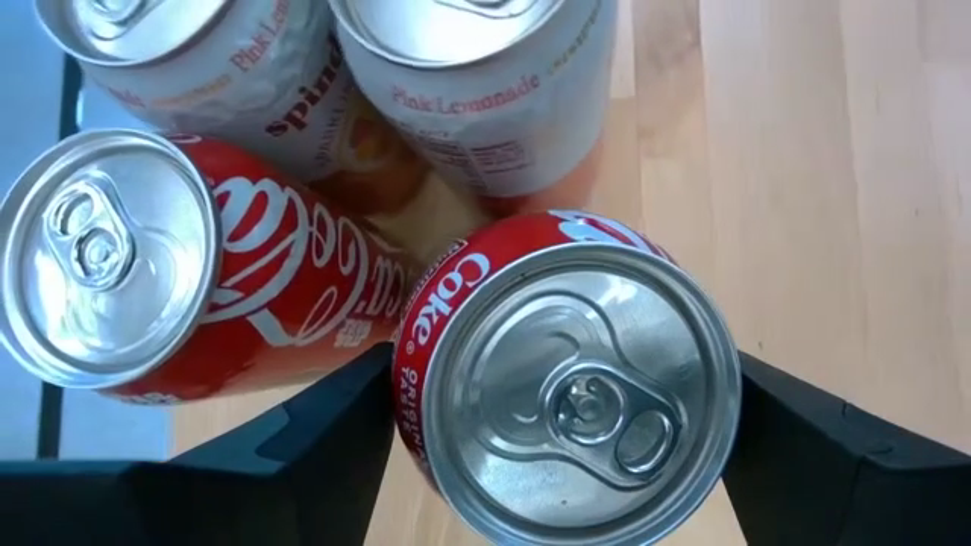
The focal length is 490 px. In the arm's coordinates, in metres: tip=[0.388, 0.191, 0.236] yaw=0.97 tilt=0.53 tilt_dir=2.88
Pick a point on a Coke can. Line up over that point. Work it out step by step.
Coke can: at (569, 387)
Going straight down, the gripper lands at: (535, 363)
Error right in the image ≈ 0.008 m
Error up in the image ≈ -0.003 m
Image right, in the arm's axes = (cos(yaw), sin(yaw)) = (cos(0.97), sin(0.97)) = (0.565, 0.825)
Image up, in the arm's axes = (-sin(yaw), cos(yaw)) = (-0.825, 0.565)
Move = error right × image right + error up × image up = 0.008 × (0.565, 0.825) + (-0.003) × (-0.825, 0.565) = (0.007, 0.005) m
Goal = tip + move = (0.388, 0.191) + (0.007, 0.005) = (0.395, 0.196) m
Length of the move = √(0.007² + 0.005²) = 0.009 m
Already lined up (within 0.02 m)? 0.009 < 0.02, so yes
